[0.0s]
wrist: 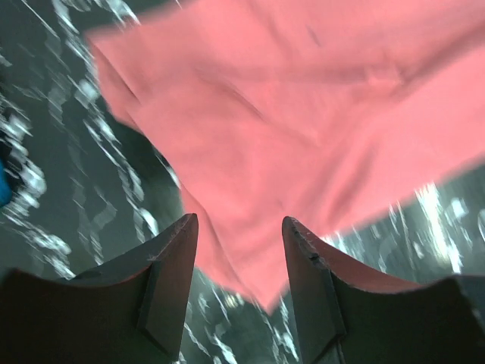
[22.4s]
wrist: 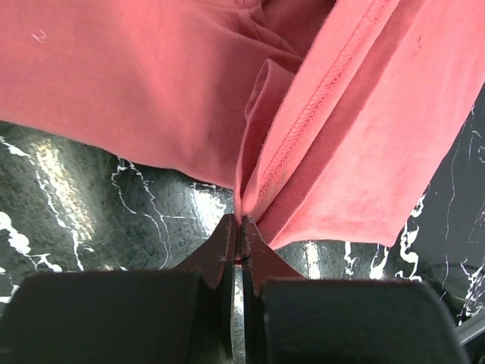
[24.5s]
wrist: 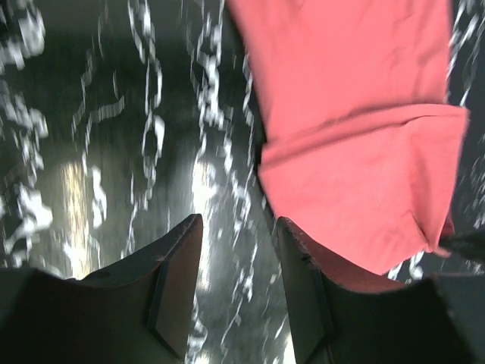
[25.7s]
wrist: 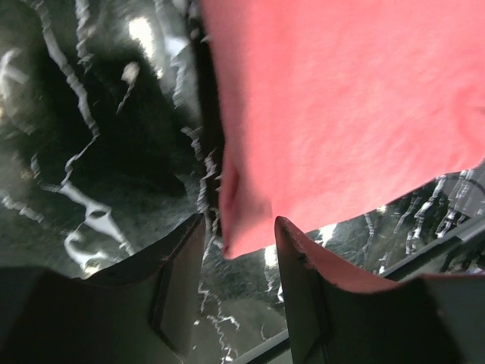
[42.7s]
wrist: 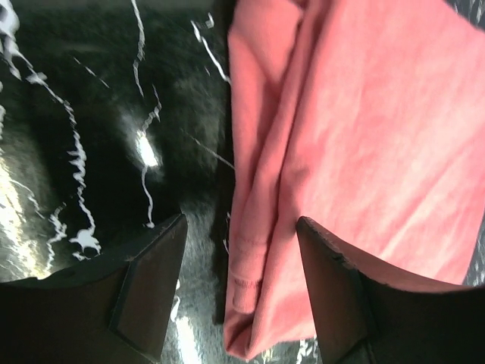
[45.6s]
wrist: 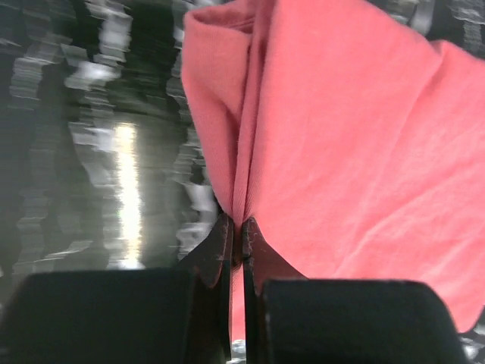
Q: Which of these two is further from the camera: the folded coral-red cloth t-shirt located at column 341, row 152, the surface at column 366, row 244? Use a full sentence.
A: Between the folded coral-red cloth t-shirt located at column 341, row 152 and the surface at column 366, row 244, the more distant from the lens is the surface at column 366, row 244.
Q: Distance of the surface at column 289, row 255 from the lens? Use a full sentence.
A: The image puts the surface at column 289, row 255 at a depth of 18.9cm.
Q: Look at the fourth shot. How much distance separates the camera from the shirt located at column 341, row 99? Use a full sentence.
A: The distance from the camera to the shirt located at column 341, row 99 is 15.2cm.
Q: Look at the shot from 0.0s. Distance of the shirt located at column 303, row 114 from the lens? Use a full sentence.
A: The distance between the lens and the shirt located at column 303, row 114 is 27.0cm.
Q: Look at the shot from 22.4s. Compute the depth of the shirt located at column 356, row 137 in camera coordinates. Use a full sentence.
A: The image puts the shirt located at column 356, row 137 at a depth of 19.2cm.
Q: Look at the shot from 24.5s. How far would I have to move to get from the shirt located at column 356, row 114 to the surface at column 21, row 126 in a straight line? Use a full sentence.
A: The real-world distance between the shirt located at column 356, row 114 and the surface at column 21, row 126 is approximately 33.2cm.
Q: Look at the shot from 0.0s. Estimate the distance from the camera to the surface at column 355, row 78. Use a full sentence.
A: Seen from the camera, the surface at column 355, row 78 lies at a depth of 26.4cm.
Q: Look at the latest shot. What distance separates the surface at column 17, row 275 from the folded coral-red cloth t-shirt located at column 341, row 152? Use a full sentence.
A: Measured point to point, the surface at column 17, row 275 and the folded coral-red cloth t-shirt located at column 341, row 152 are 23.8cm apart.
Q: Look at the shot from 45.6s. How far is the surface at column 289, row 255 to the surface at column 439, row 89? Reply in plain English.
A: Straight-line distance, the surface at column 289, row 255 to the surface at column 439, row 89: 13.7cm.
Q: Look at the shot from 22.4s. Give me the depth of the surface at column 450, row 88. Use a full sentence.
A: The camera depth at the surface at column 450, row 88 is 21.8cm.
